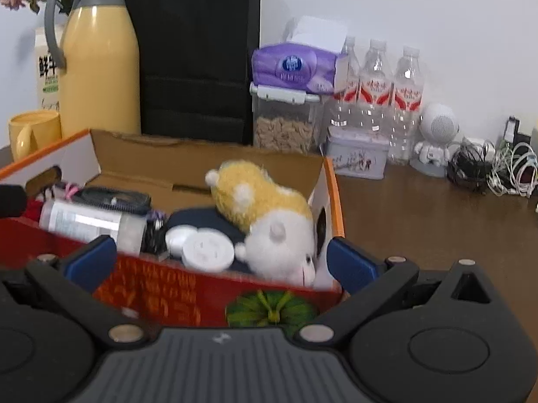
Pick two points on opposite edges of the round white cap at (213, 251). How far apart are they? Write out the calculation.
Actual size: about 4.0 cm
Endpoints: (182, 251), (234, 251)
Apparent size = 234 - 182 = 52 px
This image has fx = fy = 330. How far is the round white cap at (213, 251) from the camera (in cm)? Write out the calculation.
Depth = focal length * actual size / apparent size = 330 * 4.0 / 52 = 25.4 cm
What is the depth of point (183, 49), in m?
0.536
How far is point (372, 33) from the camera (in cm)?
52.9
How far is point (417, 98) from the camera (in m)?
0.497
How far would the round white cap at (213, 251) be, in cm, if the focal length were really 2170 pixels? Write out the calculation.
Depth = focal length * actual size / apparent size = 2170 * 4.0 / 52 = 166.9 cm
